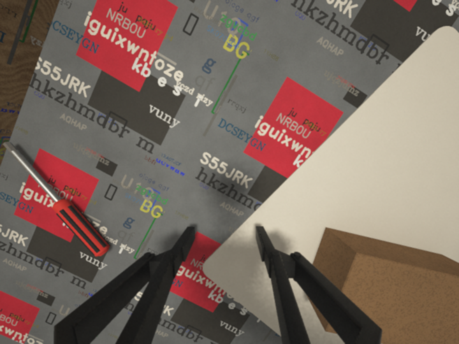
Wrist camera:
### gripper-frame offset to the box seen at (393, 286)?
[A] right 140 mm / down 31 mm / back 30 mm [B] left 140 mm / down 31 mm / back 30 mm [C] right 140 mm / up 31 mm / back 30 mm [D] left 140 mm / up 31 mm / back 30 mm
[A]

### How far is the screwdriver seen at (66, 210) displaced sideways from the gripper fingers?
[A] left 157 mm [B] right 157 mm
[A]

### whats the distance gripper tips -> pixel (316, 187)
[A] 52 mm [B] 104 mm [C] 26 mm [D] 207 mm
[B]

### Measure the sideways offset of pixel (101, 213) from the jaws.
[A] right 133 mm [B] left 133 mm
[B]

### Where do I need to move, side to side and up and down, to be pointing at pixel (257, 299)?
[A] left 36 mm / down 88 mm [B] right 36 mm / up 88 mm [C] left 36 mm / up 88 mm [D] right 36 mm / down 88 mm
[D]

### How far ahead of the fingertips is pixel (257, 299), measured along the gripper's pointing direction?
13 mm

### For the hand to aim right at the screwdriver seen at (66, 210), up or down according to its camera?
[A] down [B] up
[B]

